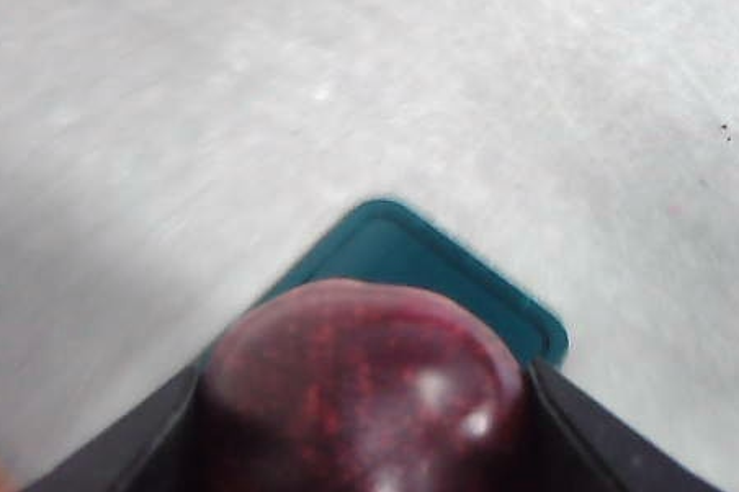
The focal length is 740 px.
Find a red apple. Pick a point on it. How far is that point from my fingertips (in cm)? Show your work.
Where the fingertips would meet: at (372, 385), depth ≈ 12.3 cm
Red apple: at (360, 458), depth ≈ 9.4 cm
Ahead = object depth - fingertip depth = 9.4 - 12.3 = -2.9 cm
Right of the fingertips ≈ -0.2 cm
Down from the fingertips ≈ 0.2 cm
Distance = √(ahead² + right² + down²) = √((-2.9)² + (-0.2)² + 0.2²) = 2.9 cm
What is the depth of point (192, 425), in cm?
10.8
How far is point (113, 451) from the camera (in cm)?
9.3
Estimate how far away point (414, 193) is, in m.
0.509
